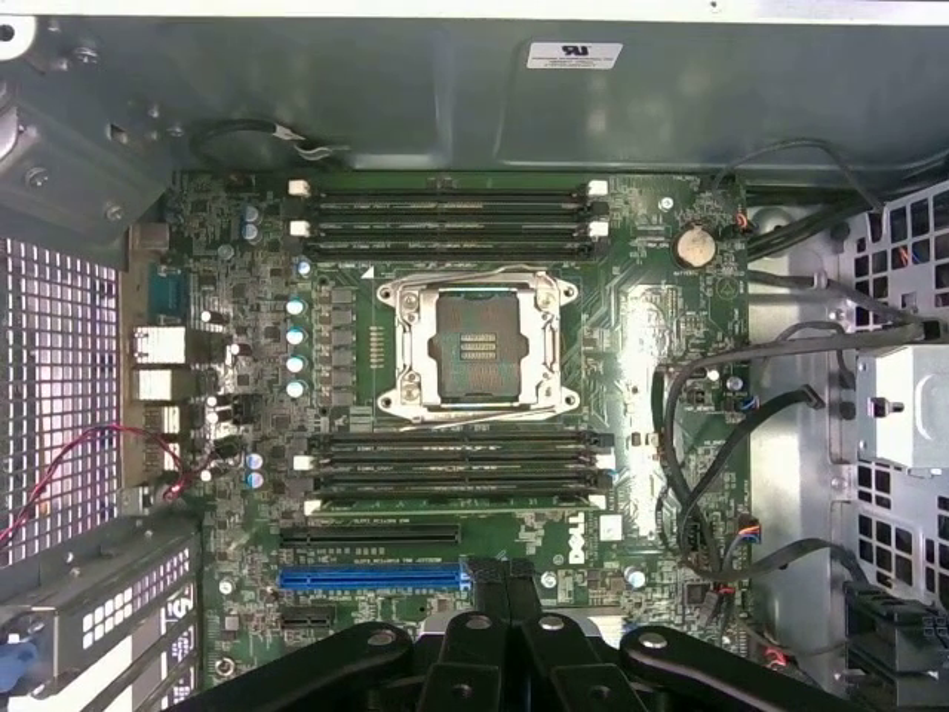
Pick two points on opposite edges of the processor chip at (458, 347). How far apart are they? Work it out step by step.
True size ~ 8.4 cm
Endpoints: (395, 348), (560, 346)
Size in the image = sqrt((560 - 395)**2 + (348 - 346)**2) = 165 px
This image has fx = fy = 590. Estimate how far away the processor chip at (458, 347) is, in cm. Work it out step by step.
Distance = focal length * true size / size in the image = 590 * 8.4 / 165 = 30.0 cm
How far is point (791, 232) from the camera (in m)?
0.323
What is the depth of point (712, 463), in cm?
30.1
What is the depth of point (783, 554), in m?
0.295
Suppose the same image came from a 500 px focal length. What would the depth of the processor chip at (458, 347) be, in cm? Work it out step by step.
Distance = focal length * true size / size in the image = 500 * 8.4 / 165 = 25.5 cm
